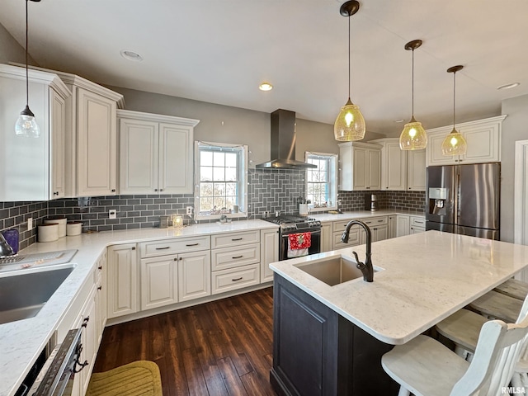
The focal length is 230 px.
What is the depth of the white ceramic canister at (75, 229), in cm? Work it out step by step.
Edges: (66, 229), (82, 229)
True size ≈ 16.7 cm
Size in pixels = 82 - 66 = 16 px
Distance from the camera = focal length × true size / size in pixels = 230 × 16.7 / 16 = 240.1 cm
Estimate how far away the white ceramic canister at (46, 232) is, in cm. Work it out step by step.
Edges: (37, 232), (58, 232)
True size ≈ 20.0 cm
Size in pixels = 58 - 37 = 21 px
Distance from the camera = focal length × true size / size in pixels = 230 × 20.0 / 21 = 219.0 cm
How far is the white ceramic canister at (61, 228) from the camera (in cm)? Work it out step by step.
Edges: (43, 222), (67, 222)
True size ≈ 23.9 cm
Size in pixels = 67 - 43 = 24 px
Distance from the camera = focal length × true size / size in pixels = 230 × 23.9 / 24 = 229.0 cm
